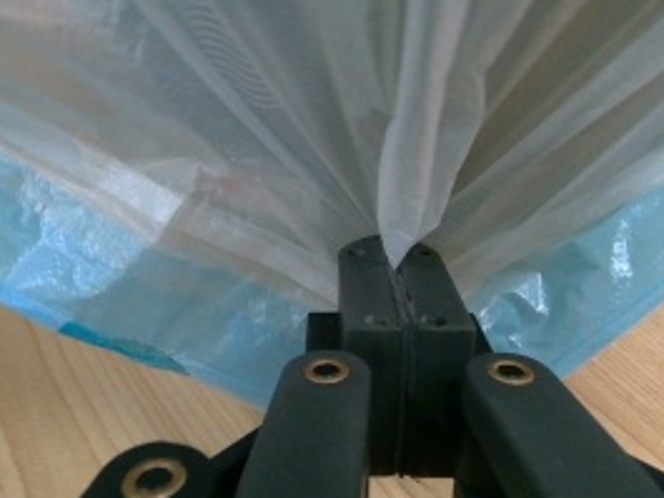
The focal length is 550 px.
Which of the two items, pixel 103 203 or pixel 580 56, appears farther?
pixel 103 203

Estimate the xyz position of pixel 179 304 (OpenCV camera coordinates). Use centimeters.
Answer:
(-4.2, 1.5, 14.9)

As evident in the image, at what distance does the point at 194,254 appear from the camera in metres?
0.142

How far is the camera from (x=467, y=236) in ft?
0.415

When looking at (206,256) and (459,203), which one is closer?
(459,203)

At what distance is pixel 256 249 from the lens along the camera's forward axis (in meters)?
0.138

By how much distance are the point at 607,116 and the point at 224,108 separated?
7.9 cm

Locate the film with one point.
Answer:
(221, 113)

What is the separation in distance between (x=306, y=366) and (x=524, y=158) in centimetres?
6.9

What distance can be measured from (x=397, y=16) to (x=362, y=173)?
0.107 feet

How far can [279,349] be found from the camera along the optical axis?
0.147 m

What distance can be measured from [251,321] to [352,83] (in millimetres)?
73

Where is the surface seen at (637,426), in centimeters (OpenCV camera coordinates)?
(8.9, 5.2, 15.7)

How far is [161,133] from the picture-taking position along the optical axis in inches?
4.94

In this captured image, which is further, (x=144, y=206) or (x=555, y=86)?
(x=144, y=206)

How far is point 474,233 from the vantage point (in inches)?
5.01

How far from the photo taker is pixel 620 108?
0.358ft

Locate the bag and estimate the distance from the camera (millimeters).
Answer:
[404, 221], 114 millimeters

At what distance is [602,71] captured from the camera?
0.101 metres
